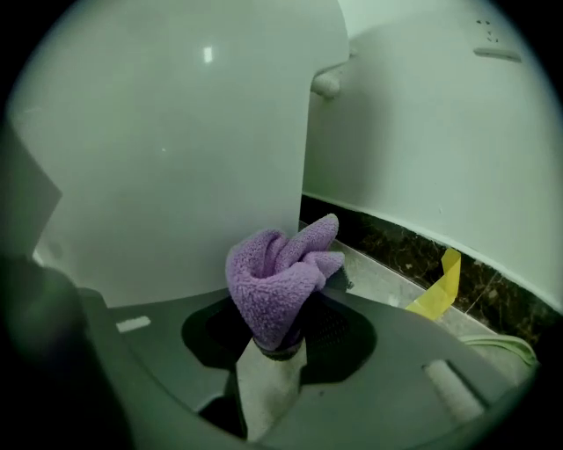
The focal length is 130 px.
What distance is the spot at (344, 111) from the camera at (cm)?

23.9

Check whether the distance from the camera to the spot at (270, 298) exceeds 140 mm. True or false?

False.

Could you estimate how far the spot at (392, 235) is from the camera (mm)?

212

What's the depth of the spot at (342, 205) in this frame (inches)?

12.2

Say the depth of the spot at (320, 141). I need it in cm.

32.6

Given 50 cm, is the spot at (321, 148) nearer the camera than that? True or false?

True.

